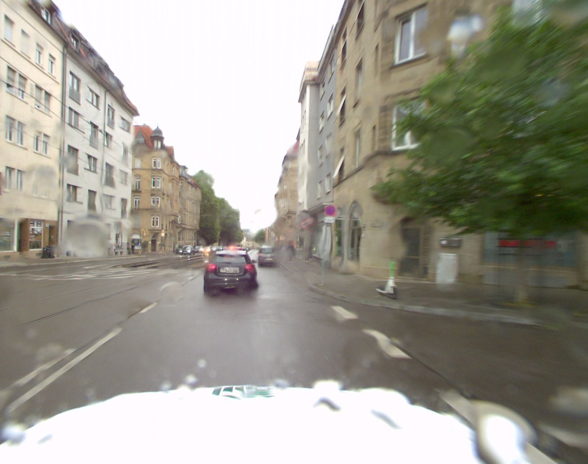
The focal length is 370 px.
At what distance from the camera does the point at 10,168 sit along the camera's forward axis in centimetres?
2442

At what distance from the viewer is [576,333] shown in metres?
7.35

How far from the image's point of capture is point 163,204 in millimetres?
67674

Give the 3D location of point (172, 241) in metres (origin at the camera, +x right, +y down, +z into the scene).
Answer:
(-25.89, 1.92, 75.47)

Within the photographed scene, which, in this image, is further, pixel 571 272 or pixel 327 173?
pixel 327 173

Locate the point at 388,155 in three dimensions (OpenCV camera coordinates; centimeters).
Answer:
(361, -303, 1605)

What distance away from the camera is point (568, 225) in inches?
353

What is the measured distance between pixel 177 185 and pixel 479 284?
68386 mm

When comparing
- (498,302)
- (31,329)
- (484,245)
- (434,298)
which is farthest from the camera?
(484,245)

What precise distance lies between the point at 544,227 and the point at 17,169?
3077cm

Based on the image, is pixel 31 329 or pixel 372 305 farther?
pixel 372 305

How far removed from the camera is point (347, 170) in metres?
22.0

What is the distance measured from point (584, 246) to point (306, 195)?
22413 mm

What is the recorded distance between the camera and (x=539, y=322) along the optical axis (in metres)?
7.97

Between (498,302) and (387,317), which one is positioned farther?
(498,302)

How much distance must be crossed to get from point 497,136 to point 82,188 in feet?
121

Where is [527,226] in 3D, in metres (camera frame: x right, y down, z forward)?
(4.78, -0.10, 8.79)

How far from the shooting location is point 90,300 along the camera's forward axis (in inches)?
384

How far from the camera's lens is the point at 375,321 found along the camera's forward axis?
784cm

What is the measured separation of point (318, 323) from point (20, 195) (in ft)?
91.9

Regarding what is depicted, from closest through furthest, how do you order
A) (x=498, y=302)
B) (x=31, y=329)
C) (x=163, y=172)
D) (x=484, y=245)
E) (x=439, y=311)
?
1. (x=31, y=329)
2. (x=439, y=311)
3. (x=498, y=302)
4. (x=484, y=245)
5. (x=163, y=172)

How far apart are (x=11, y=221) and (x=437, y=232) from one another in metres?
27.7

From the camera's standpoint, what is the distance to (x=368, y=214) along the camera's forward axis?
1760 centimetres
